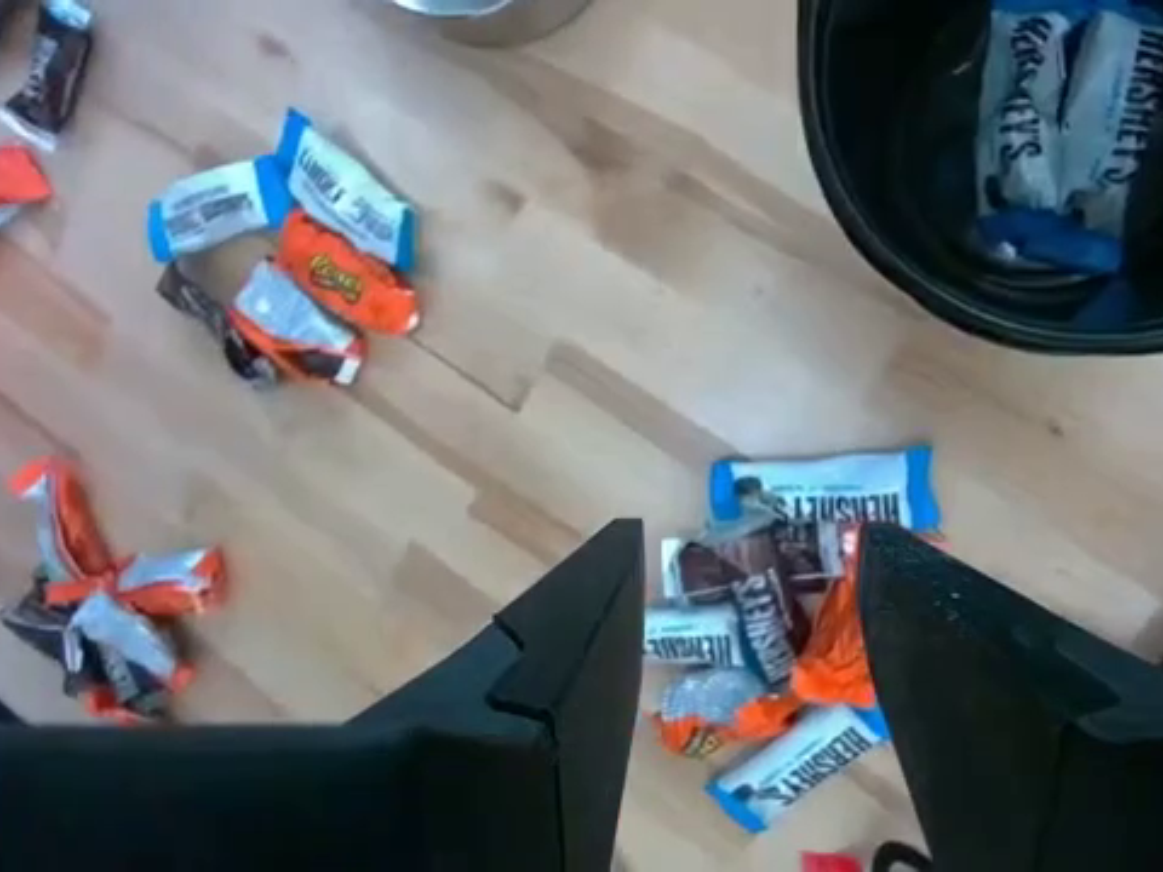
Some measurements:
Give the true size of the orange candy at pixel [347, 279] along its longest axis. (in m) 0.076 m
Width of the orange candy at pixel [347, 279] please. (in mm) 32 mm
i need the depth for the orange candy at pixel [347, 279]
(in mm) 365 mm
